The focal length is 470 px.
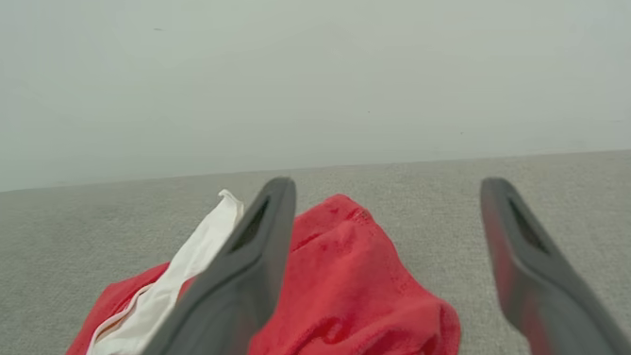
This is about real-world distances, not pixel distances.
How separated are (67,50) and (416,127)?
53.8 cm

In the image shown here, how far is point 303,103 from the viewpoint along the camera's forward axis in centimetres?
67.9

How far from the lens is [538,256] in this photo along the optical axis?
0.078 metres

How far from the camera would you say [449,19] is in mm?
578

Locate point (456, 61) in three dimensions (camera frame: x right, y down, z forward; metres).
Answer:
(0.188, -0.156, 0.597)

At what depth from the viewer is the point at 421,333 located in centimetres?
22.5

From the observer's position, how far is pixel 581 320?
6.7 centimetres

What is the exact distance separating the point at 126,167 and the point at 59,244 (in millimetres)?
366

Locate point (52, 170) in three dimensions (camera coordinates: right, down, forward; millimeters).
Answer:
(-449, -13, 855)

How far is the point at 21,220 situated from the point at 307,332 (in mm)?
452

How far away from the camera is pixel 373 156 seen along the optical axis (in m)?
0.685

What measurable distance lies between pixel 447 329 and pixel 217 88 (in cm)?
54.5

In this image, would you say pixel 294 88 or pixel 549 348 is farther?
pixel 294 88

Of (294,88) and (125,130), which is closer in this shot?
(294,88)

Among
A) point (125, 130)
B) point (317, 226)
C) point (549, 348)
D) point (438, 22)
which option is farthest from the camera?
point (125, 130)

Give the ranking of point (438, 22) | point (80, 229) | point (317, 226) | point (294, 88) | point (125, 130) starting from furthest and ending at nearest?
point (125, 130)
point (294, 88)
point (438, 22)
point (80, 229)
point (317, 226)

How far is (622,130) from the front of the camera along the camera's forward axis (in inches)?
22.70

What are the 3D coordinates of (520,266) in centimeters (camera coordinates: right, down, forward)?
(3.6, 1.6, 7.8)

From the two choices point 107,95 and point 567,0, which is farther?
point 107,95

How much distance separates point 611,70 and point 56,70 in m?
0.812

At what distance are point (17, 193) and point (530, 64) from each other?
0.695 meters

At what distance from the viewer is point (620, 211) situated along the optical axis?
0.335m

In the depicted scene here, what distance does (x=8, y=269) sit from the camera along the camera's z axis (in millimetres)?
432
